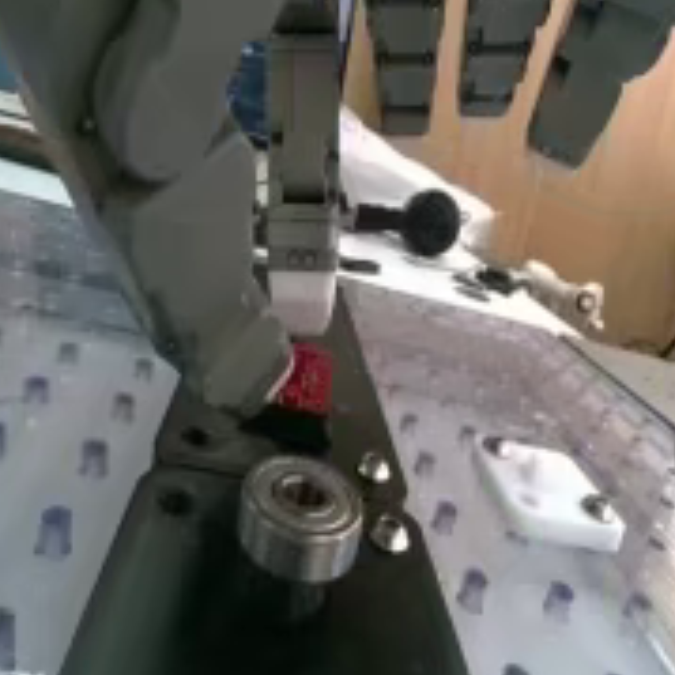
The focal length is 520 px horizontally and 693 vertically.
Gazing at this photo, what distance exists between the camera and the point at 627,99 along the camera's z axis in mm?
2611

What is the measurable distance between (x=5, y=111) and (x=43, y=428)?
127.5 cm

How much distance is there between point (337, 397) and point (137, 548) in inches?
3.55

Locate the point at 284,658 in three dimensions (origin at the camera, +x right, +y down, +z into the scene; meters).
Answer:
(-0.009, 0.041, 0.089)

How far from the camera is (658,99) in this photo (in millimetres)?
2641

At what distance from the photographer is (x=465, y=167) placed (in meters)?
2.542

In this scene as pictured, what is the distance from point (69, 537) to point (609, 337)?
10.638ft

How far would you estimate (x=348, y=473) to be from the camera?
0.477 ft

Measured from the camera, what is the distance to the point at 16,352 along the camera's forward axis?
0.174 metres

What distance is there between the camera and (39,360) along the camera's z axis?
0.569 ft

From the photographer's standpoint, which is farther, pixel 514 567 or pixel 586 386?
pixel 586 386

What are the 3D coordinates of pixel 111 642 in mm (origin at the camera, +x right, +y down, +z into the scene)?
(-35, 36, 84)

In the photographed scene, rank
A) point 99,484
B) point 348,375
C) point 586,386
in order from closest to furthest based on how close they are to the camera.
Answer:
point 99,484
point 348,375
point 586,386

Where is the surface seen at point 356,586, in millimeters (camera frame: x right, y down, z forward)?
(4, 39, 108)

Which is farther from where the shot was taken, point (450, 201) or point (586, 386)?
point (450, 201)

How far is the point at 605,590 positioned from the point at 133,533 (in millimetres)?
121

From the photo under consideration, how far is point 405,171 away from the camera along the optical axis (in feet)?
3.481

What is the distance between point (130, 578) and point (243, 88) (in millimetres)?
943

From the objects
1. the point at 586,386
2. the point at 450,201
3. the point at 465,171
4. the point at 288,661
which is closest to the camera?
the point at 288,661

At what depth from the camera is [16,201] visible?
33.0 cm

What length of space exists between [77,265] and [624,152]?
303.4 centimetres

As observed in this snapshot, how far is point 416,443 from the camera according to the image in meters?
0.187

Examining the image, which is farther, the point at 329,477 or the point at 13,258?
the point at 13,258
